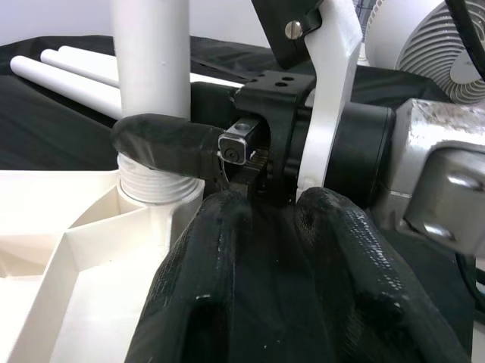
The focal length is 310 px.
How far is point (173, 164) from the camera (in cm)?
14.3
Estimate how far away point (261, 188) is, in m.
0.14
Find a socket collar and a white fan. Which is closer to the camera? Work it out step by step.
Socket collar: pixel (155, 189), depth ≈ 16.8 cm
White fan: pixel (439, 52), depth ≈ 52.5 cm
Depths: 16.8 < 52.5
Answer: socket collar
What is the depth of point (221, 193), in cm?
9.1
